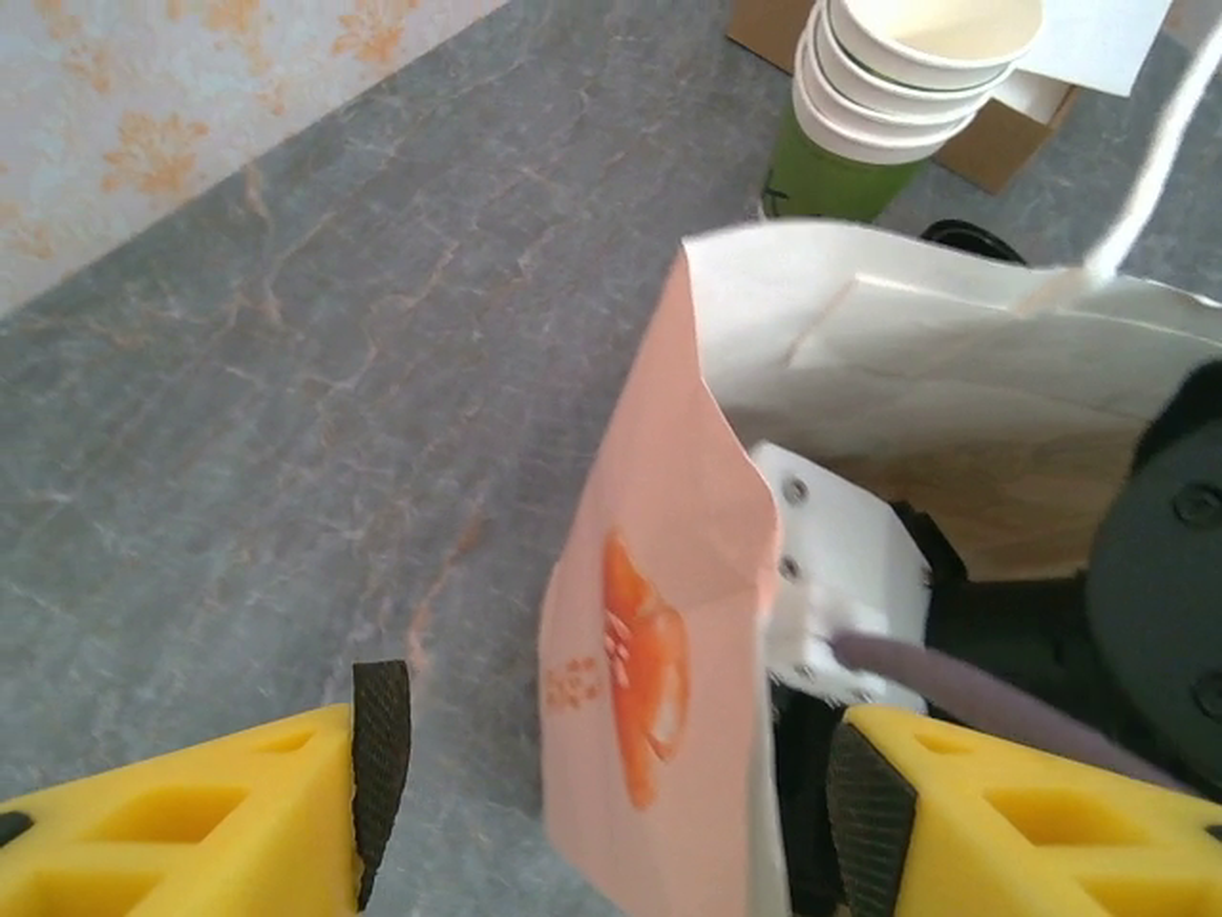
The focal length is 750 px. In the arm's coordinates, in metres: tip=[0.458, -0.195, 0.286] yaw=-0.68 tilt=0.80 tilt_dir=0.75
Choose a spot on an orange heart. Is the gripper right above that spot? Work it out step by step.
Orange heart: at (652, 667)
Where the gripper would land: (539, 732)
Offset right in the image ≈ 0.018 m
Offset up in the image ≈ 0.013 m
Image right, in the arm's axes = (cos(yaw), sin(yaw)) = (cos(-0.68), sin(-0.68)) = (0.778, -0.629)
Image up, in the arm's axes = (-sin(yaw), cos(yaw)) = (0.629, 0.778)
Move = offset right × image right + offset up × image up = 0.018 × (0.778, -0.629) + 0.013 × (0.629, 0.778) = (0.022, -0.001) m
Target = tip + move = (0.458, -0.195) + (0.022, -0.001) = (0.480, -0.196) m
Distance to move = √(0.022² + (-0.001)²) = 0.022 m
Lined up (within 0.02 m)? 0.022 ≥ 0.02, so no
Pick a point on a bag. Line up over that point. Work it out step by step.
Bag: at (951, 421)
Where the gripper would land: (539, 732)
Offset right in the image ≈ 0.107 m
Offset up in the image ≈ 0.080 m
Image right, in the arm's axes = (cos(yaw), sin(yaw)) = (cos(-0.68), sin(-0.68)) = (0.778, -0.629)
Image up, in the arm's axes = (-sin(yaw), cos(yaw)) = (0.629, 0.778)
Move = offset right × image right + offset up × image up = 0.107 × (0.778, -0.629) + 0.080 × (0.629, 0.778) = (0.134, -0.005) m
Target = tip + move = (0.458, -0.195) + (0.134, -0.005) = (0.592, -0.200) m
Distance to move = √(0.134² + (-0.005)²) = 0.134 m
Lined up before the move (within 0.02 m)? 0.134 ≥ 0.02, so no
